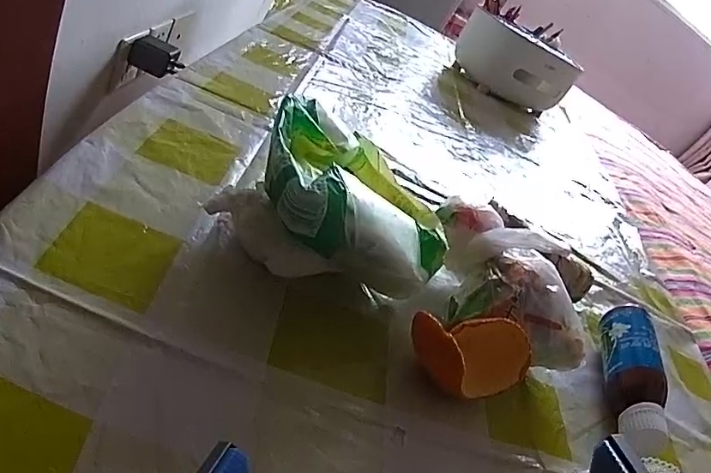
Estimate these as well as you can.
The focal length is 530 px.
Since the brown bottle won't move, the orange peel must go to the right in the image to meet it.
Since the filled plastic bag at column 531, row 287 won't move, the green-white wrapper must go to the right in the image to meet it.
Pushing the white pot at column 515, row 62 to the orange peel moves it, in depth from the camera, closer
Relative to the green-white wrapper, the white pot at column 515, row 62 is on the right in the image.
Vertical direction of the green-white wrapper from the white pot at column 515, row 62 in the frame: down
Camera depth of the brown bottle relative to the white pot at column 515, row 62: closer.
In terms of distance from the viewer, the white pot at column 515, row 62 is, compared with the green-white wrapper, farther.
